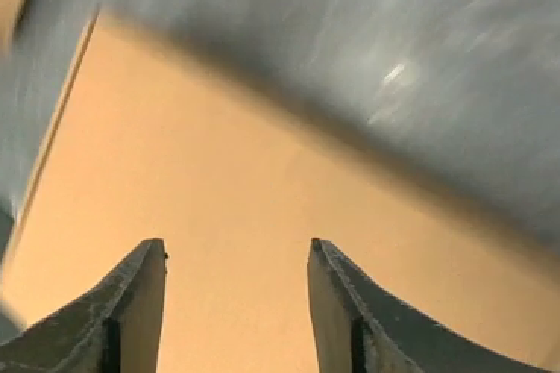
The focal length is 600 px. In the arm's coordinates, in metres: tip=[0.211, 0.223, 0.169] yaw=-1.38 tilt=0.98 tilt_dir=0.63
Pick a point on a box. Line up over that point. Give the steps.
Box: pixel (163, 147)
Going straight down, the gripper lands at: (366, 218)
Gap right in the image ≈ -0.100 m
Gap up in the image ≈ 0.030 m
Image right, in the arm's axes = (cos(yaw), sin(yaw)) = (cos(-1.38), sin(-1.38)) = (0.190, -0.982)
Image up, in the arm's axes = (-sin(yaw), cos(yaw)) = (0.982, 0.190)
Move = gap right · image right + gap up · image up = -0.100 · (0.190, -0.982) + 0.030 · (0.982, 0.190) = (0.010, 0.104) m
Target = tip + move = (0.211, 0.223) + (0.010, 0.104) = (0.221, 0.327) m
Length of the move = √(0.010² + 0.104²) = 0.104 m
Lined up to begin with (within 0.02 m)? 0.104 ≥ 0.02, so no
